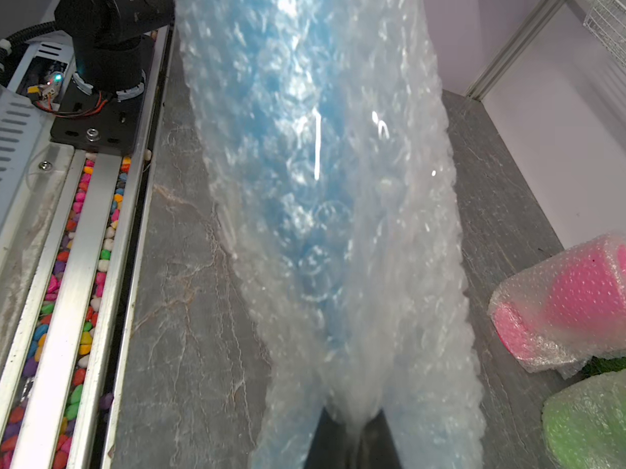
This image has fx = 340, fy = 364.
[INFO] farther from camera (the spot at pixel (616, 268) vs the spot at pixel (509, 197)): the spot at pixel (509, 197)
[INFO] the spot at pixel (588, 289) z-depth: 328 mm
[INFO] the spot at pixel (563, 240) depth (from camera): 645 mm
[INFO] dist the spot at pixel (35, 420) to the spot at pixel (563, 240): 804 mm
